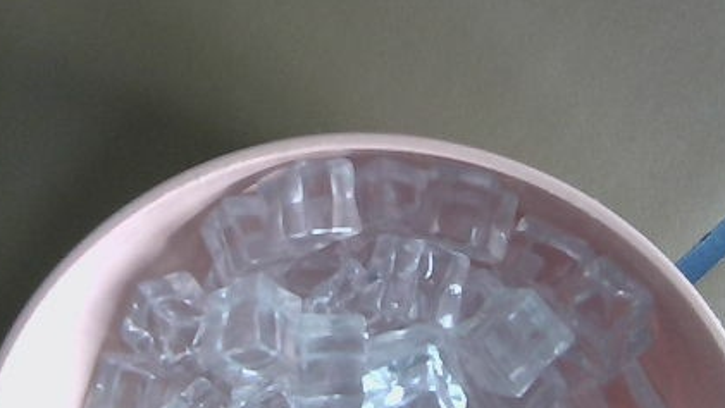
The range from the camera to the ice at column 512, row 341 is 217 millimeters.
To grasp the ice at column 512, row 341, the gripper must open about 30 millimeters.
